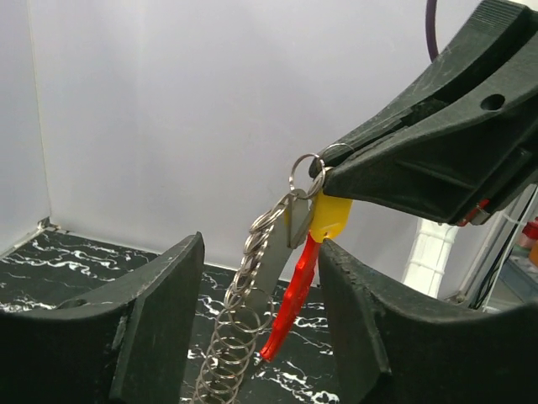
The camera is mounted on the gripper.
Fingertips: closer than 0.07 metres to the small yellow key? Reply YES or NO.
YES
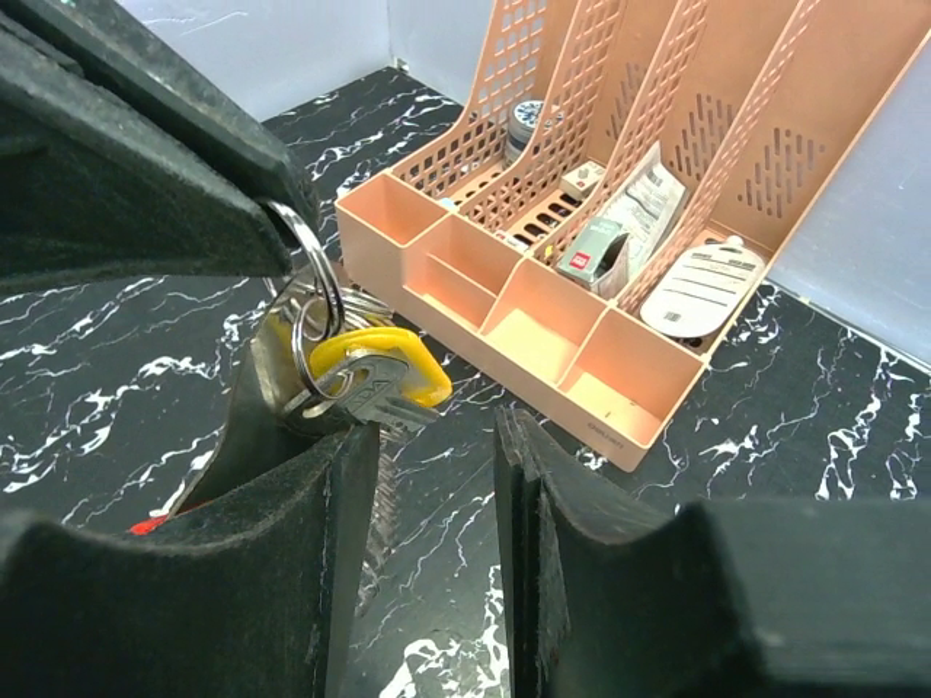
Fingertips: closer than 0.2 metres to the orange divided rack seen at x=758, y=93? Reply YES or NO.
NO
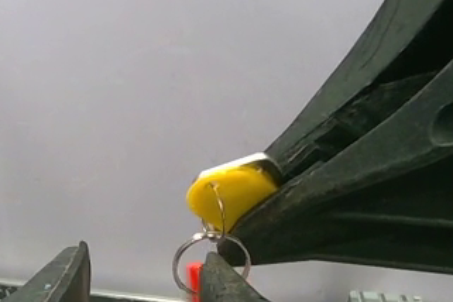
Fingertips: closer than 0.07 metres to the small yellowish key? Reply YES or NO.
YES
